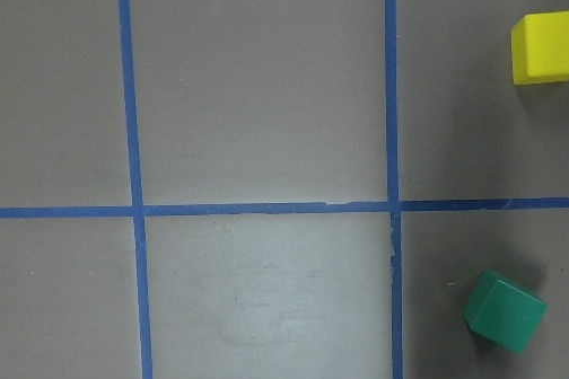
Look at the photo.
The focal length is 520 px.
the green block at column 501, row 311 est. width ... 61 mm
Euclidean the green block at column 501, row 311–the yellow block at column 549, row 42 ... 221 mm
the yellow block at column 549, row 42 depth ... 414 mm
